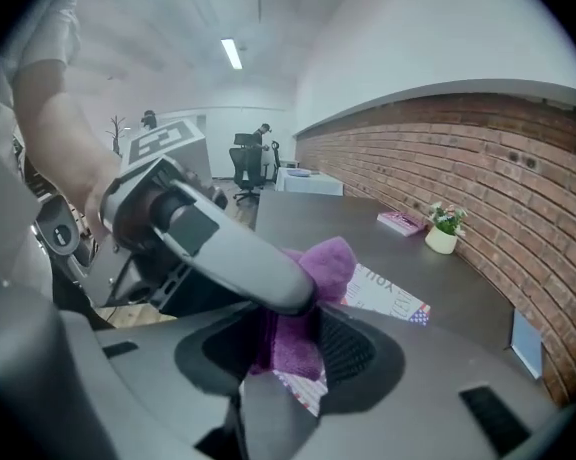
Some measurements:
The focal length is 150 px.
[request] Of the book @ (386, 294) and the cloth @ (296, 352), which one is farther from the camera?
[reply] The book
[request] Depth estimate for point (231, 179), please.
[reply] Approximately 3.85 metres
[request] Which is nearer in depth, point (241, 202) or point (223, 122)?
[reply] Point (241, 202)
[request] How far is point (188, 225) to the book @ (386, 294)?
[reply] Approximately 0.31 metres
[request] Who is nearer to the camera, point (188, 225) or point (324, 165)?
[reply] Point (188, 225)
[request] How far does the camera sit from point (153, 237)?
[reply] Approximately 0.10 metres
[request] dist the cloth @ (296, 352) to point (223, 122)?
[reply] Approximately 4.53 metres
